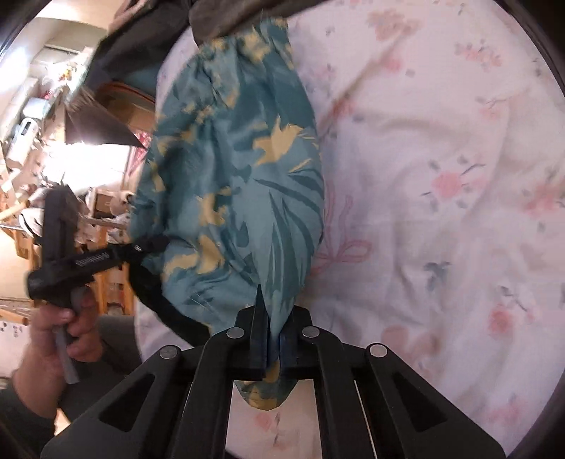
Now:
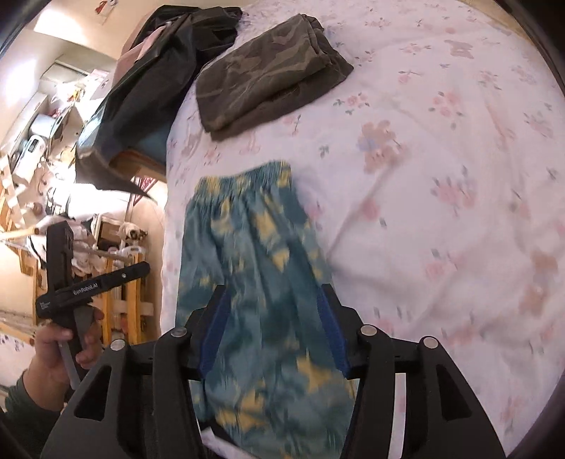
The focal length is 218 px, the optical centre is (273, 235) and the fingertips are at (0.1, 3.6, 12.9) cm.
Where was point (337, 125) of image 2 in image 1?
[342, 15]
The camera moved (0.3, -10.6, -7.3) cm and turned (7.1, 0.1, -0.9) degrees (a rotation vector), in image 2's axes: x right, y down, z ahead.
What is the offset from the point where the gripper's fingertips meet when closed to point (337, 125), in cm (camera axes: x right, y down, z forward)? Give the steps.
Same point in image 1: (342, 15)
Lens distortion: too large to triangulate
Depth by eye ~ 26.0 cm
Right of the camera ~ 8.6 cm
Down from the camera ~ -14.8 cm
From the fingertips = (right, down, depth) - fingertips = (8.6, -14.8, 26.0) - (0.1, 3.6, 12.9) = (8.5, -18.4, 13.1) cm
Between the fingers? no
